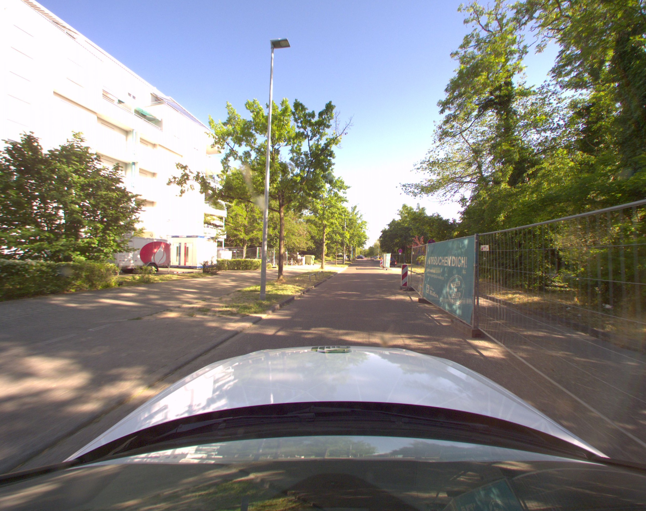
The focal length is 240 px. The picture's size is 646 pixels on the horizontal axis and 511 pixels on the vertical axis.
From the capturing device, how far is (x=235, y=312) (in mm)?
6370

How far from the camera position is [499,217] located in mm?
9564

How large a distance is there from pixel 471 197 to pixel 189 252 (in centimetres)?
2151

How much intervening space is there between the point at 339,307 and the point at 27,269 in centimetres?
848

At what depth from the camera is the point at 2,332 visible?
4076 mm

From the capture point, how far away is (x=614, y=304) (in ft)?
21.2

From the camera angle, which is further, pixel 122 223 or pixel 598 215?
pixel 122 223

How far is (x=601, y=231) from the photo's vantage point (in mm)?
6340

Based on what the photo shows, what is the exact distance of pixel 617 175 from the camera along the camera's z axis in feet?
21.3

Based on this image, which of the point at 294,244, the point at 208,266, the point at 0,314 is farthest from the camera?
the point at 294,244

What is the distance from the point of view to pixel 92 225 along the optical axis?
27.8 ft

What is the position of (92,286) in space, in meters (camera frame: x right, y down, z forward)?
(-8.35, 1.12, 8.57)

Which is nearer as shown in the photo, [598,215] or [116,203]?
[598,215]

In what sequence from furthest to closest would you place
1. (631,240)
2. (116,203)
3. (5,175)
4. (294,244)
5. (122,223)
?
(294,244) > (122,223) > (116,203) > (5,175) > (631,240)

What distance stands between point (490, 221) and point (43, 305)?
48.3ft

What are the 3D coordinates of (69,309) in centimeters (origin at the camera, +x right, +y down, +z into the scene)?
(-621, 132, 583)

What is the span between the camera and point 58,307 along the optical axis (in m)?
5.86

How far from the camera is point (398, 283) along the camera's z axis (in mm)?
13817

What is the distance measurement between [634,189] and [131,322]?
11.2m

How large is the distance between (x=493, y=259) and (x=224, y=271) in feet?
55.4

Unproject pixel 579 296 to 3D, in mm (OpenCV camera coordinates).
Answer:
(7734, 1295, 7413)

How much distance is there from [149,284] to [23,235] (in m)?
3.76

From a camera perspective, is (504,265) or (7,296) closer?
(7,296)
